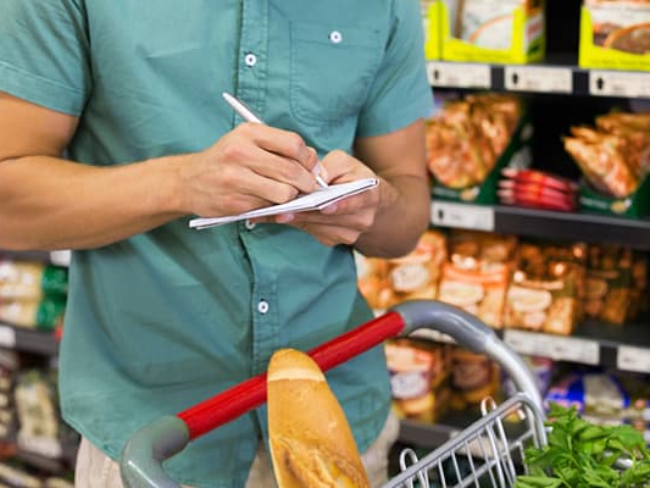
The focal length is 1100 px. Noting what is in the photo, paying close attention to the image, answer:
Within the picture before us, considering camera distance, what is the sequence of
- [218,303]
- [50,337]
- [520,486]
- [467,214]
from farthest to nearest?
[50,337], [467,214], [218,303], [520,486]

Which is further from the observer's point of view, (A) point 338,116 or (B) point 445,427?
(B) point 445,427

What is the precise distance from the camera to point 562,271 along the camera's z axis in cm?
291

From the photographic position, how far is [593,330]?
2.89 m

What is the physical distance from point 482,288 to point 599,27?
0.75 m

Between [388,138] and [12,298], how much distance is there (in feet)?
7.20

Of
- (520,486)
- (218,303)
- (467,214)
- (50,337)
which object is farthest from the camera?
(50,337)

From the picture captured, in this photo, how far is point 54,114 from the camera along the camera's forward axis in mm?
1325

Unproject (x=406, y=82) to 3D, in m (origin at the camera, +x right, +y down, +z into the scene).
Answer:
(0.12, -0.23, 1.56)

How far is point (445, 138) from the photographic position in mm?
2874

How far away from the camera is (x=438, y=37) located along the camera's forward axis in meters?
2.82

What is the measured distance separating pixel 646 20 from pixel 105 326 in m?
1.65

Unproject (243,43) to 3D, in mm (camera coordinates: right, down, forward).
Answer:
(-101, -248, 1362)

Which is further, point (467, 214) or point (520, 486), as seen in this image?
point (467, 214)

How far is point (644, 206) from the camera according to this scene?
107 inches

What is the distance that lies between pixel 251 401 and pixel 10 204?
1.29 ft

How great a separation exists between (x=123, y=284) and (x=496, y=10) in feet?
5.31

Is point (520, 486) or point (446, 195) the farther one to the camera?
point (446, 195)

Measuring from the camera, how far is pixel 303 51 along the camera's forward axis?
1416 millimetres

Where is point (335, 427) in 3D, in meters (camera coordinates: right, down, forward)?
(0.01, 0.19, 1.15)

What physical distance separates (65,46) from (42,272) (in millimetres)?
2243

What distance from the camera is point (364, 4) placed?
1.46 meters

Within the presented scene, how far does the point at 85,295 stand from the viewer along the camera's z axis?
1474 mm
